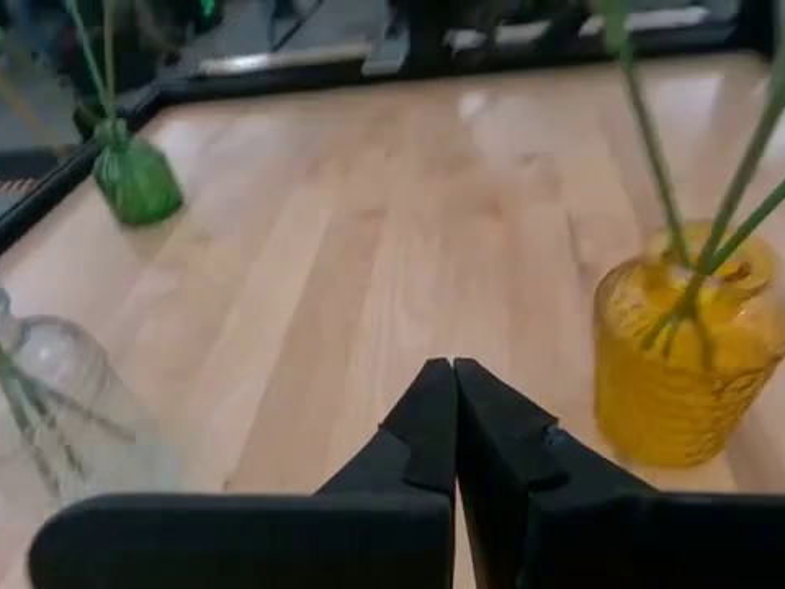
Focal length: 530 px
### Can I get the width of the green vase seen at (133, 177)? Measure in centimeters. Round it. Number only.
6

### Any idea how far the green vase seen at (133, 177) is from the yellow vase seen at (679, 385)? Measure in centimeters. Round it. Number only.
45

### Out of the green vase seen at (133, 177) and the yellow vase seen at (679, 385), which is closer in?
yellow vase

### I need the length of the green vase seen at (133, 177). Measure in centimeters. Round it. Number only.
9

